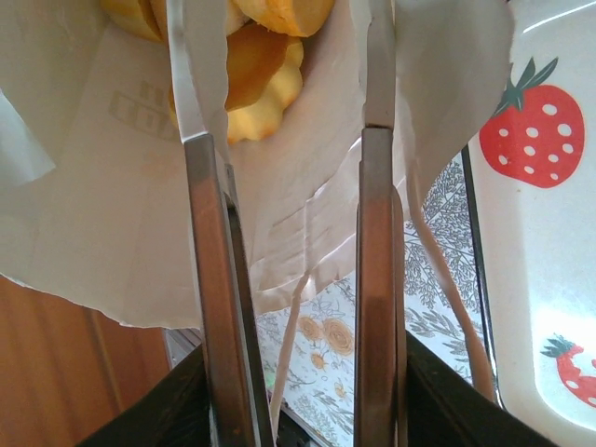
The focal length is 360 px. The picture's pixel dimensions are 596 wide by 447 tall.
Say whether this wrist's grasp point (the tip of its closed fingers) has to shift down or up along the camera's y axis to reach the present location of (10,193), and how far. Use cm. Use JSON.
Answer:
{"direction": "up", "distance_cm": 4.6}

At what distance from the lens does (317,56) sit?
229 mm

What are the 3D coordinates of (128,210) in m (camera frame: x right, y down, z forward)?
(-0.098, -0.009, 0.208)

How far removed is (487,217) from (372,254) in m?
0.16

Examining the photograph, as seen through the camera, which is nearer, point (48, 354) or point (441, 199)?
point (441, 199)

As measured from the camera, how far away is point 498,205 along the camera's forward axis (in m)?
0.20

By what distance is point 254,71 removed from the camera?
0.710ft

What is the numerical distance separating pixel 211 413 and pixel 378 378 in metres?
0.03

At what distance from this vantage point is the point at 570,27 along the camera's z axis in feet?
0.53

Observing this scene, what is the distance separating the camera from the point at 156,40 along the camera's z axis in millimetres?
248

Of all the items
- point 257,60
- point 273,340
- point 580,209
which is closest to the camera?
point 580,209

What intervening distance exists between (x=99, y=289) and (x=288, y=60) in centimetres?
16.5

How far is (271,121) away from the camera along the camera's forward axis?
0.739 feet

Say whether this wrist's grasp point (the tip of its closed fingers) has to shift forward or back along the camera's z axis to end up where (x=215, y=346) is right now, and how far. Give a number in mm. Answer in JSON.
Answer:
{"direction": "back", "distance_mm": 24}

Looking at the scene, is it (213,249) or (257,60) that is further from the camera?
(257,60)

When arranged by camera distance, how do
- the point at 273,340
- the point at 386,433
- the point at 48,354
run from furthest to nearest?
1. the point at 48,354
2. the point at 273,340
3. the point at 386,433

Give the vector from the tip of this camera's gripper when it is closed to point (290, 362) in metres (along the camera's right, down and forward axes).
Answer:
(-0.013, 0.129, 0.334)

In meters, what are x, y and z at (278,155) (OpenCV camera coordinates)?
(-0.014, -0.049, 0.248)

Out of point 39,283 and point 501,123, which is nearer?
point 39,283

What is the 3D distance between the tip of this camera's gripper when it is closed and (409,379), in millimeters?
30

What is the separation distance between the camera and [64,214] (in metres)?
0.17

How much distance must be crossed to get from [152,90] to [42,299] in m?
0.48

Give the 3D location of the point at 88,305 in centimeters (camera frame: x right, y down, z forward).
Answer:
(-10.2, 3.8, 17.4)

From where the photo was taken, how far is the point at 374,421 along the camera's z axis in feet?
0.23

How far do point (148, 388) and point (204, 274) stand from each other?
2.704 feet

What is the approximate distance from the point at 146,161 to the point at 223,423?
7.76 inches

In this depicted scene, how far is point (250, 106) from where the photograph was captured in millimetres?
211
